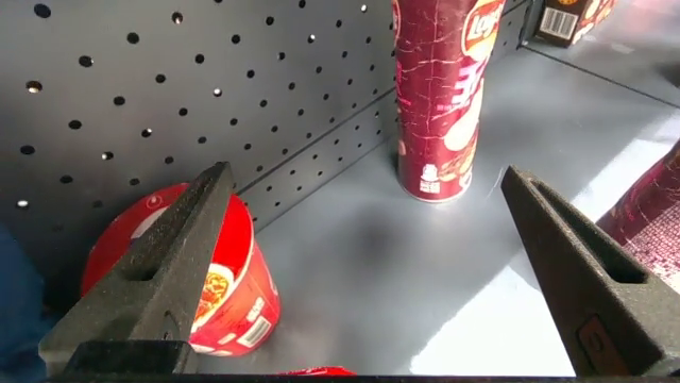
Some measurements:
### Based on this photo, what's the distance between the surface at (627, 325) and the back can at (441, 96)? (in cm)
Around 15.9 cm.

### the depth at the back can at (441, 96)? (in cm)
Around 20.5 cm.

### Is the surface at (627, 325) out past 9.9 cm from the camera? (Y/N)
N.

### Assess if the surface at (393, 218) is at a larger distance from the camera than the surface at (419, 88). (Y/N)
Y.

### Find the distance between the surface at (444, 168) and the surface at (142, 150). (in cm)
Around 20.1 cm.

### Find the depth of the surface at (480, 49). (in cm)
Around 18.6 cm.

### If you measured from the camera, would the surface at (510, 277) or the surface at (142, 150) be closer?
The surface at (142, 150).

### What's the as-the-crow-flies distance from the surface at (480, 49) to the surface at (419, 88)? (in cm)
Around 3.8 cm.

